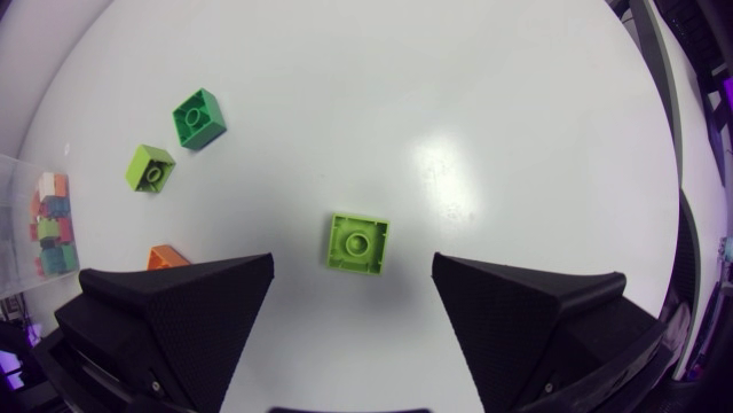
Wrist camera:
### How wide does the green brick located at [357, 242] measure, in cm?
roughly 3.3 cm

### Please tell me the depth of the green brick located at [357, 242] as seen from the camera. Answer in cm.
roughly 14.9 cm

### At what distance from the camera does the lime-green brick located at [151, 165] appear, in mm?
roughly 156 mm

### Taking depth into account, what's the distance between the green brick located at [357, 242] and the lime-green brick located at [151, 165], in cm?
roughly 16.7 cm

